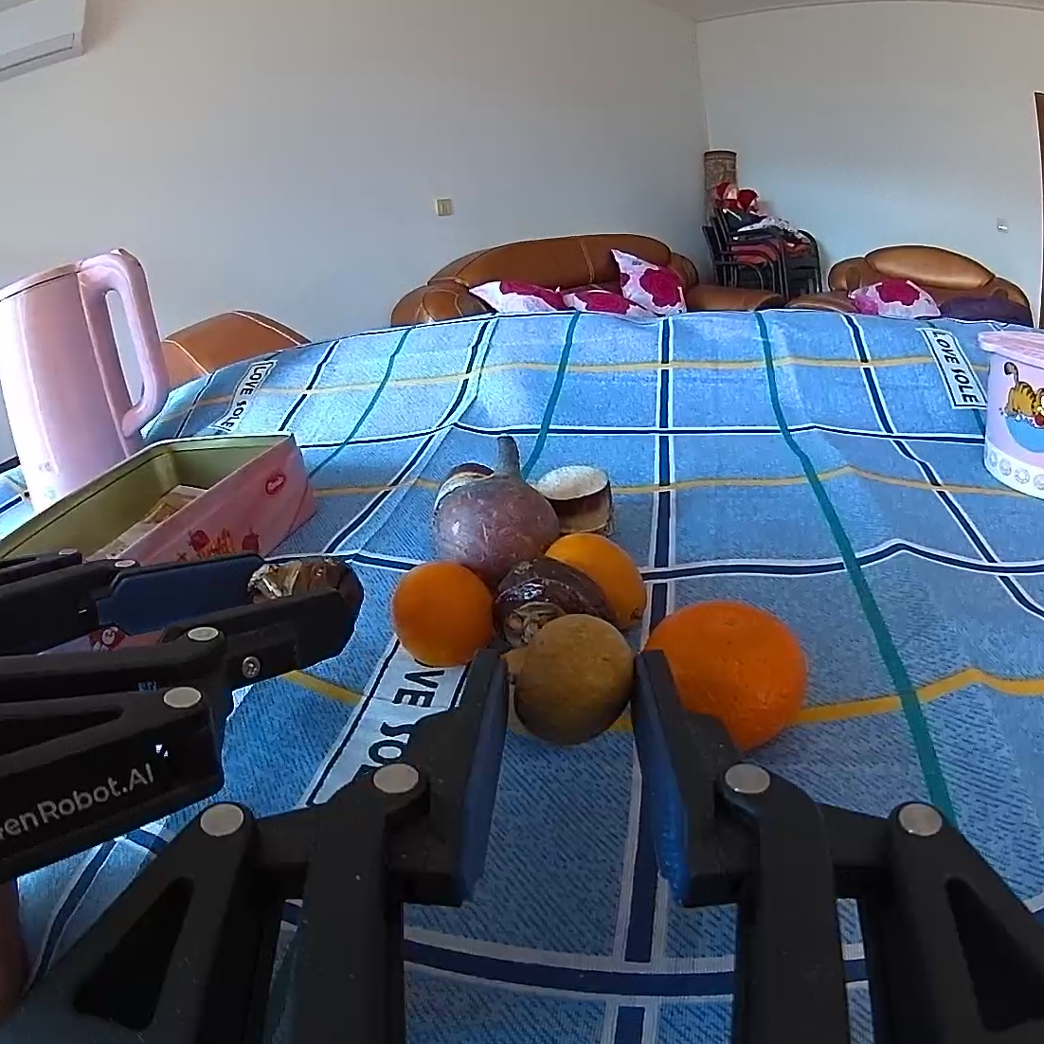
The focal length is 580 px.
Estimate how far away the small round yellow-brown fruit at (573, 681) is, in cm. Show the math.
Real size ≈ 2.7 cm
Edge pixels: (560, 743), (588, 615)
Size in the image = √((588 − 560)² + (743 − 615)²) = 131 px
Distance = focal length × real size / size in the image = 580 × 2.7 / 131 = 12.0 cm
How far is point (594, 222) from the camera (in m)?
3.24
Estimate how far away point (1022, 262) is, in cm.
263.9
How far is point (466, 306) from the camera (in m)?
2.39
